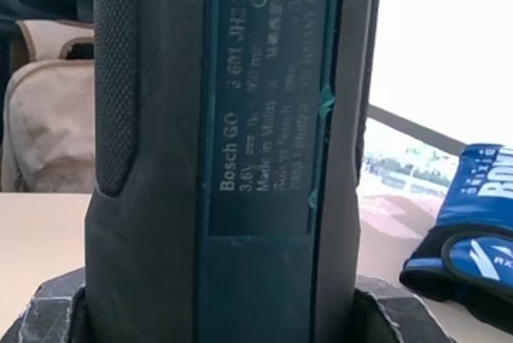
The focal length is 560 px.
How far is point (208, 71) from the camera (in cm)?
6.0
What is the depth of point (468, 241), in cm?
51.1
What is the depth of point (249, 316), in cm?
6.7
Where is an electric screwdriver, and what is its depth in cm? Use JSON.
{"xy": [236, 3], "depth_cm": 5.8}
